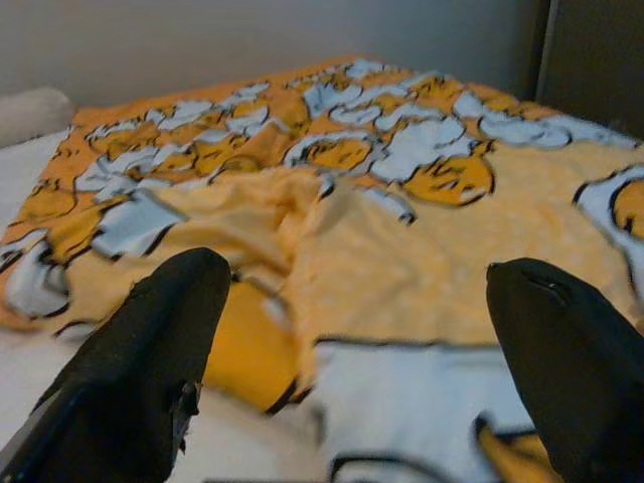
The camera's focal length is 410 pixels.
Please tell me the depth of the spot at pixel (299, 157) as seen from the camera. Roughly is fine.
Estimated at 68 cm.
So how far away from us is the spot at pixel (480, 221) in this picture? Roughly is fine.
45 cm or so.
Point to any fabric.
(403, 252)
